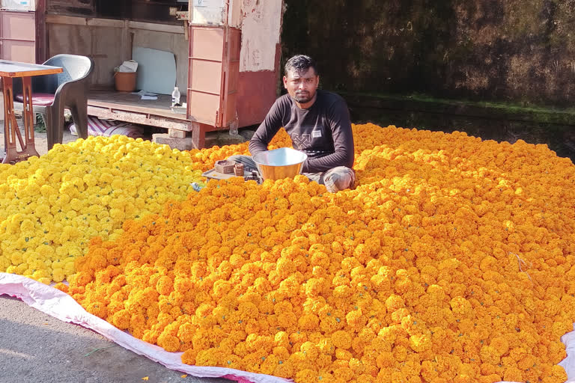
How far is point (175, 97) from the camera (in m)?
6.55
